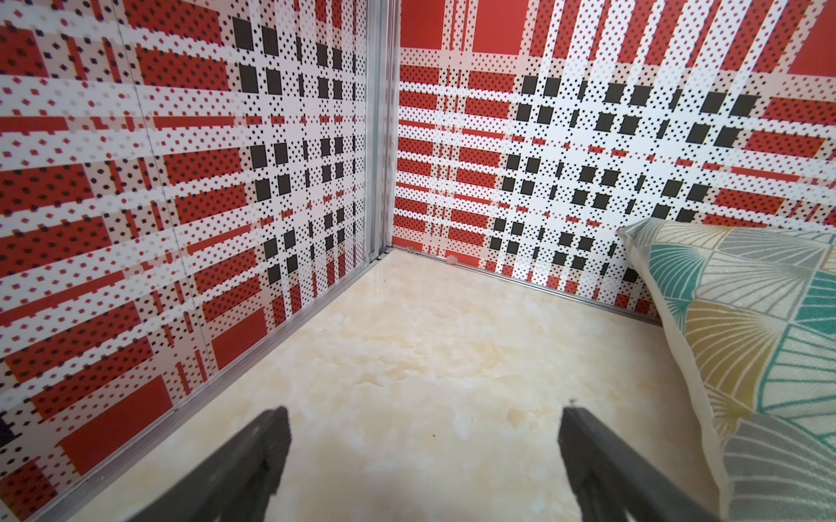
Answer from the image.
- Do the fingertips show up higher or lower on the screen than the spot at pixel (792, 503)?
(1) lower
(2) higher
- (2) higher
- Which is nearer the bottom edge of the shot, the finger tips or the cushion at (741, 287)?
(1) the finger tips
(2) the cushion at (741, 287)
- (1) the finger tips
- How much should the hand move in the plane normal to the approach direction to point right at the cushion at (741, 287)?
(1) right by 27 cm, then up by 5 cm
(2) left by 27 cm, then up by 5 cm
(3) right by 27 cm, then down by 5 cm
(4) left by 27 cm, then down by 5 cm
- (3) right by 27 cm, then down by 5 cm
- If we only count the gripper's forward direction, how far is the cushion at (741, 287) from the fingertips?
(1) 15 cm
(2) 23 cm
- (1) 15 cm
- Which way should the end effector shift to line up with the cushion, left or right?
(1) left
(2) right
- (2) right
